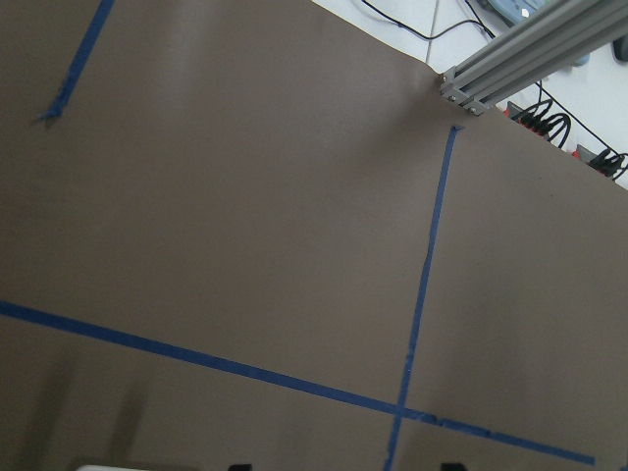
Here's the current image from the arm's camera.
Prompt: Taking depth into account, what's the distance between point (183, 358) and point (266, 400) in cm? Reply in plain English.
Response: The Euclidean distance from point (183, 358) to point (266, 400) measures 8.5 cm.

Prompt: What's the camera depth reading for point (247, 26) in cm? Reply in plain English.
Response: The camera is separated from point (247, 26) by 47.0 cm.

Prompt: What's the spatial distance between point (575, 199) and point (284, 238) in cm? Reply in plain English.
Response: The vector from point (575, 199) to point (284, 238) has a length of 46.1 cm.

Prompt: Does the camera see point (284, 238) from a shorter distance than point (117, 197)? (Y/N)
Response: N.

